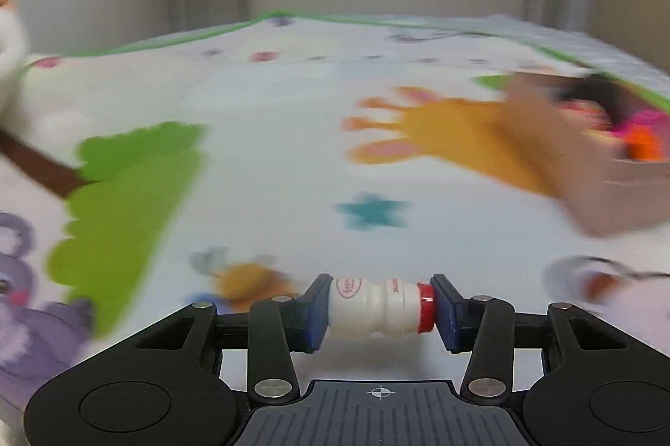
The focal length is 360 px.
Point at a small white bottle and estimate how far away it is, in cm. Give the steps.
Position in the image: (393, 309)
Edge pixels: (381, 284), (381, 334)
Size in the image = 334 - 284 = 50 px
True size: about 1.8 cm
Depth = focal length * true size / size in the image = 360 * 1.8 / 50 = 13.0 cm
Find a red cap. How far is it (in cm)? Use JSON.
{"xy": [425, 291], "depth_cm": 13.1}
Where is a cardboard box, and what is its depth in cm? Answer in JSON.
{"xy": [611, 195], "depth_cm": 22.4}
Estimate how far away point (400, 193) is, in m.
0.280
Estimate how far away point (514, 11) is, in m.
2.030
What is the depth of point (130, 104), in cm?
36.1
